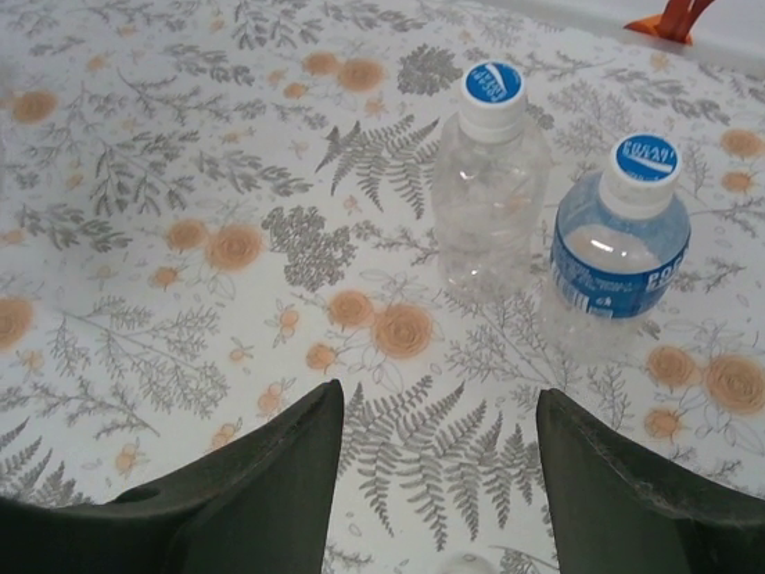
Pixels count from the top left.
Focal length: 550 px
Q: If this image were displayed normally, would the small white cap at (639, 180) show up on the right or left half?
A: Right
Q: Suppose the labelled bottle at (494, 155) is dragged straight away from the small white cap at (639, 180). Which way does it move in the camera's view, right or left?
A: Left
